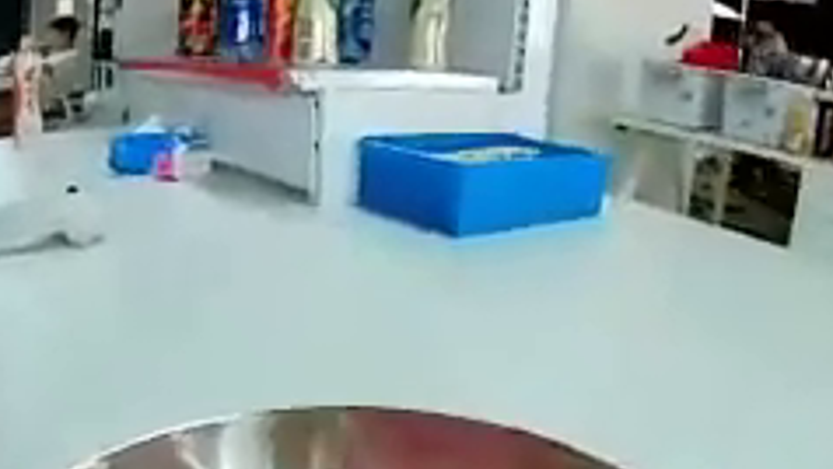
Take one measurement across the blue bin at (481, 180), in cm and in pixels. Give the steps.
True size ≈ 32.2 cm
Opposite edges: (355, 185), (607, 185)
Size in pixels = 607 - 355 = 252 px
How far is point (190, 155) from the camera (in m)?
1.035
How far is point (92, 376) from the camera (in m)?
0.439
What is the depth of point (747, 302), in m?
0.675
